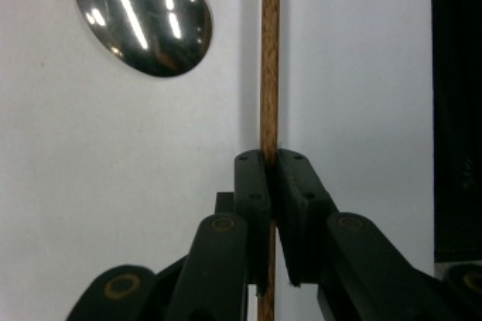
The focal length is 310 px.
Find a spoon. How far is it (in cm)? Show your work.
Position in the image: (149, 20)
Edges: (92, 31), (211, 31)
Apparent span = 211 - 92 = 119 px
True span ≈ 4.4 cm
Distance from the camera = focal length · true span / apparent span = 310 · 4.4 / 119 = 11.5 cm
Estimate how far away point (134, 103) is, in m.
0.12
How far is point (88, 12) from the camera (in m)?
0.11
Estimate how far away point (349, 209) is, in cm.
12.2
